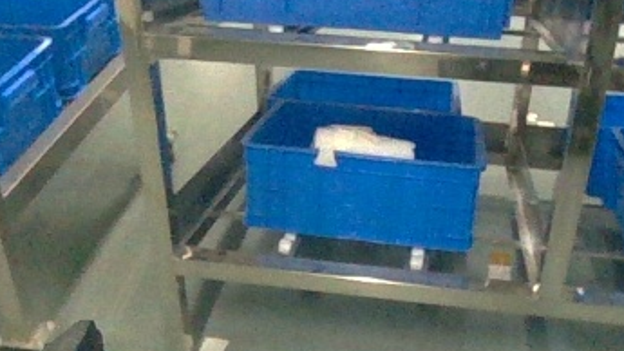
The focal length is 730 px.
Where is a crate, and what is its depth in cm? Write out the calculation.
Position in the image: (371, 199)
Opposite edges: (246, 162), (478, 185)
Span in the image = sqrt((478 - 246)^2 + (185 - 162)^2) = 233 px
Real span ≈ 40.8 cm
Distance from the camera = focal length * real span / span in the image = 730 * 40.8 / 233 = 127.8 cm
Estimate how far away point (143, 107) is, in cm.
112.7
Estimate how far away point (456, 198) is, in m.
1.265
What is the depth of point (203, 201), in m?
1.471
